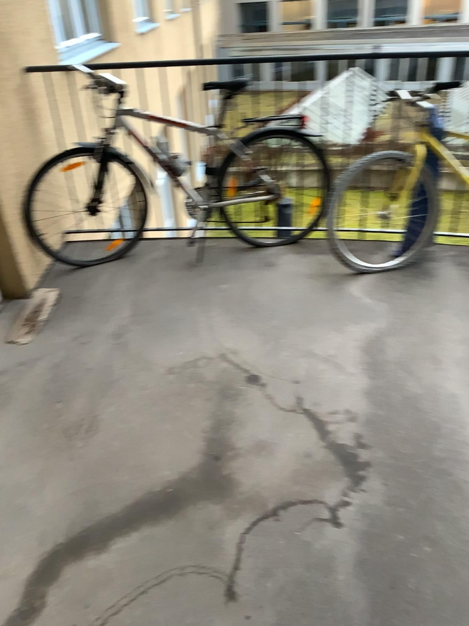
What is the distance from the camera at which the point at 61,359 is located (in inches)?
90.0

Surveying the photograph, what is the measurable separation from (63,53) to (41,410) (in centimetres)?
233

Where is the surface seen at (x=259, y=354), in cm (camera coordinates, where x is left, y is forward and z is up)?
(-11, 223, -21)

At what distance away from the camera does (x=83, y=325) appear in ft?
8.22

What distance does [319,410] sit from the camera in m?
1.92

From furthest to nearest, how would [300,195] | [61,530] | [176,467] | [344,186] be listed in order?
[300,195], [344,186], [176,467], [61,530]

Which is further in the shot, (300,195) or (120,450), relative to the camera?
(300,195)

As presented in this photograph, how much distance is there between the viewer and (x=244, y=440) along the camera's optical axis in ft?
5.97

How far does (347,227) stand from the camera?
3012 millimetres

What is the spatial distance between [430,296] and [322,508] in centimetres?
139

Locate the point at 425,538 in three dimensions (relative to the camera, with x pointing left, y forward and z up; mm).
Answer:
(-539, 1458, -651)

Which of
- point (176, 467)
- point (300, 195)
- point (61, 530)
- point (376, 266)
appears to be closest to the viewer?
point (61, 530)

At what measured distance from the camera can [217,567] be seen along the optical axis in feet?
4.68

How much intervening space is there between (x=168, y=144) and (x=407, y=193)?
133cm

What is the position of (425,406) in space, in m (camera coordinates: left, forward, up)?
(-0.70, 1.90, -0.37)

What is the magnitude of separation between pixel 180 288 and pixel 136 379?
745mm

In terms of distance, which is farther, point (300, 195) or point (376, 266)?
point (300, 195)

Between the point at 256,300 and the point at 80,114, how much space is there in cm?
186

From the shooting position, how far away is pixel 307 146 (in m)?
2.94

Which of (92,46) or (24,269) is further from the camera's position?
(92,46)

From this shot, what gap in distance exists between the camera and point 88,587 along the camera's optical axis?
1.40 meters

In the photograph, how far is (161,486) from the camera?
1670mm

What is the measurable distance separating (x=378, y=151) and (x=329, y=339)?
1.04 metres
